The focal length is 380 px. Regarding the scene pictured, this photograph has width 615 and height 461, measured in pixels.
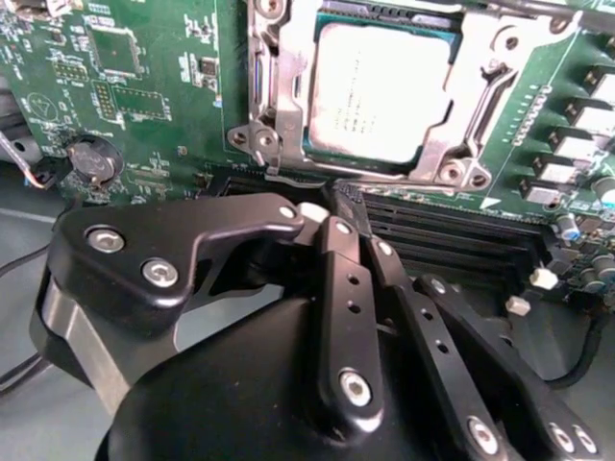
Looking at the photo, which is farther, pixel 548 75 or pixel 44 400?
pixel 44 400

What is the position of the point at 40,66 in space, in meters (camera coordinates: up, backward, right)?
(0.062, -0.144, -0.102)

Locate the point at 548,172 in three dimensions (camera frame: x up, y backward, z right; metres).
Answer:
(0.019, -0.131, 0.084)

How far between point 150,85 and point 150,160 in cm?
3.7

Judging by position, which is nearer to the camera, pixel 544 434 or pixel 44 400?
pixel 544 434

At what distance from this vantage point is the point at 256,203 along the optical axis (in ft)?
0.35

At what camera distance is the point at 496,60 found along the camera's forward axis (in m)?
0.11

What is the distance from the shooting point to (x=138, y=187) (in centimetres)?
18.0

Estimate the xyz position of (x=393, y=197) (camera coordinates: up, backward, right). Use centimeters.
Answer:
(1.3, -15.9, 3.6)

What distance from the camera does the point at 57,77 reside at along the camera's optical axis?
146mm

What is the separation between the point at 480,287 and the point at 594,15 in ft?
0.40

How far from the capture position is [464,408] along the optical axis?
0.07m

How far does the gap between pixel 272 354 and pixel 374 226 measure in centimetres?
10.2

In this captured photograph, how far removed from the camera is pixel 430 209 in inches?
6.19

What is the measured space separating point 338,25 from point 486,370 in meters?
0.10

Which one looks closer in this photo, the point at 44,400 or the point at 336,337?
the point at 336,337

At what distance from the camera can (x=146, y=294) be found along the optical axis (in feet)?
0.22

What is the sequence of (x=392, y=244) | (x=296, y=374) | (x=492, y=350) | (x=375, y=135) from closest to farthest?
1. (x=296, y=374)
2. (x=492, y=350)
3. (x=375, y=135)
4. (x=392, y=244)

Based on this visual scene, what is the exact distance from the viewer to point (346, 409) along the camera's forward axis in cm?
6.2

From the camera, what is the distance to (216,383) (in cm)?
6.3

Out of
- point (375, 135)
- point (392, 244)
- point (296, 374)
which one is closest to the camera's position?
point (296, 374)

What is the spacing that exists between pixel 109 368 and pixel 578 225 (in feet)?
0.55
